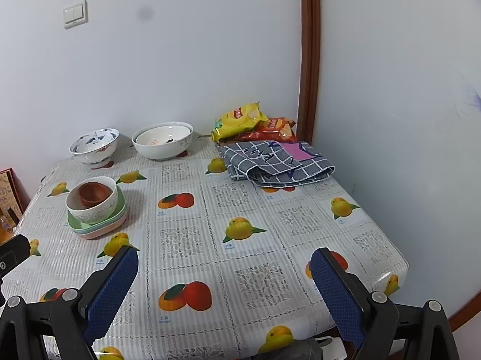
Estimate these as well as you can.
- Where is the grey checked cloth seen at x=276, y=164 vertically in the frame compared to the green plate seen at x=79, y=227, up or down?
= up
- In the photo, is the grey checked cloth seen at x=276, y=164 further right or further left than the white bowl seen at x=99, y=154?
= right
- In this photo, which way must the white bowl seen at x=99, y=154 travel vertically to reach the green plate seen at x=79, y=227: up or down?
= down
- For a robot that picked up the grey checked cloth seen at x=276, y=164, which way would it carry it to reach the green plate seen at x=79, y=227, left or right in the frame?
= left
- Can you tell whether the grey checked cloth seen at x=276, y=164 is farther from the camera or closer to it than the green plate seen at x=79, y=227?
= farther
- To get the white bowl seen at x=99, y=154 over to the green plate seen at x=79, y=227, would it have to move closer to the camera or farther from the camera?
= closer
